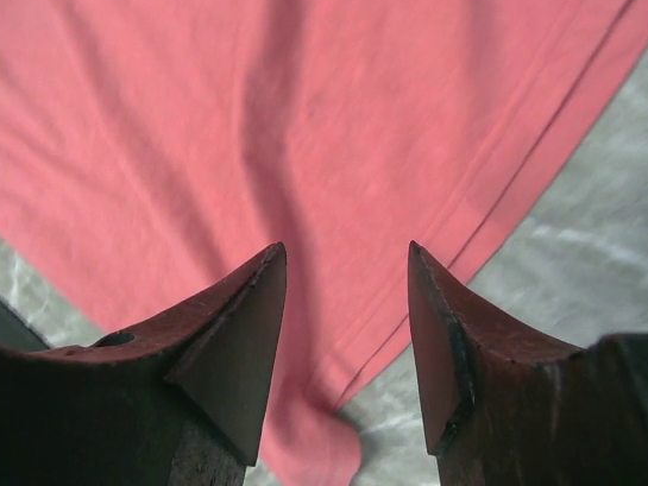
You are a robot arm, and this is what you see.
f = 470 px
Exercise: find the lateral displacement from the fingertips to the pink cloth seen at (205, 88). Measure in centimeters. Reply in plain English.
To be in line with the pink cloth seen at (205, 88), the fingertips should slide 8.2 centimeters left.
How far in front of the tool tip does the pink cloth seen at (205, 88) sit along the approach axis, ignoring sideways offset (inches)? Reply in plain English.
In the gripper's forward direction, the gap from the tips to the pink cloth seen at (205, 88) measures 5.1 inches.
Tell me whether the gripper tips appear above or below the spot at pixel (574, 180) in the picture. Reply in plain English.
The gripper tips appear below the spot at pixel (574, 180) in the picture.
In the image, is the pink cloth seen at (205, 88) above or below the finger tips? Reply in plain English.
The pink cloth seen at (205, 88) appears above the finger tips in the image.
